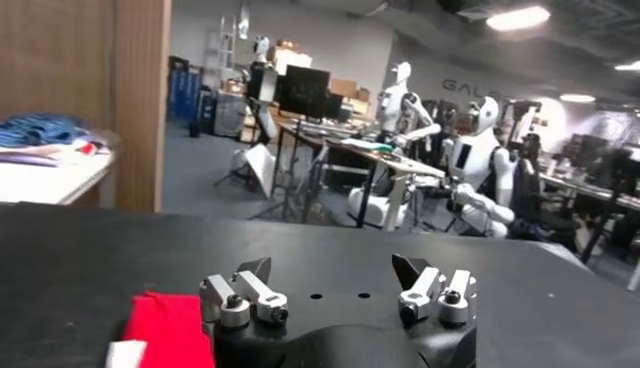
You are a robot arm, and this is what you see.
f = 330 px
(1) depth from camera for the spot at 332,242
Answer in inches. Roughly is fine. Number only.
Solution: 25
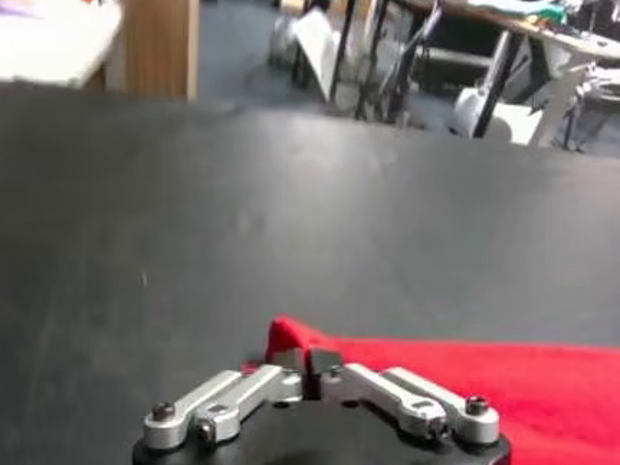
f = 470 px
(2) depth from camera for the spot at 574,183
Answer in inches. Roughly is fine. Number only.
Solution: 20
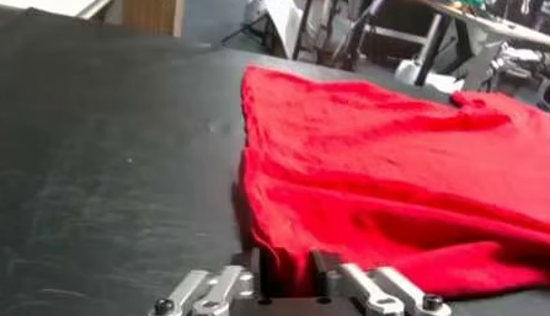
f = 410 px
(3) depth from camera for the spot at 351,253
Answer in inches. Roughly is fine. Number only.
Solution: 10
